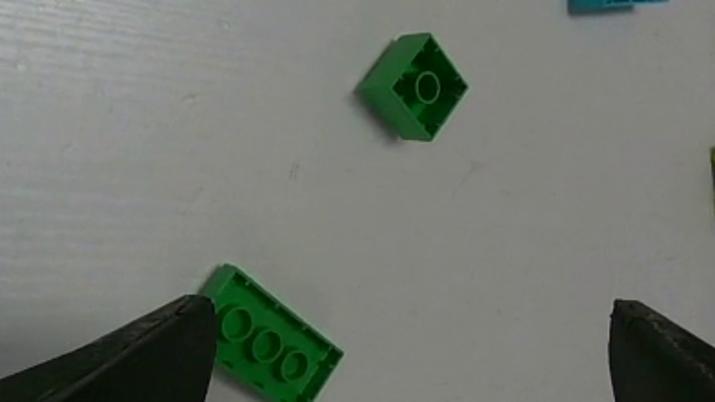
A robot computes the horizontal offset from the dark green brick @ (415, 88) to the green flat brick @ (270, 339) in image pixels, with x increasing rightward. Is that offset negative or positive?
A. positive B. negative
B
Reading the scene right to left like a line of text, which comes first, the dark green brick @ (415, 88) or the green flat brick @ (270, 339)?
A. the dark green brick B. the green flat brick
A
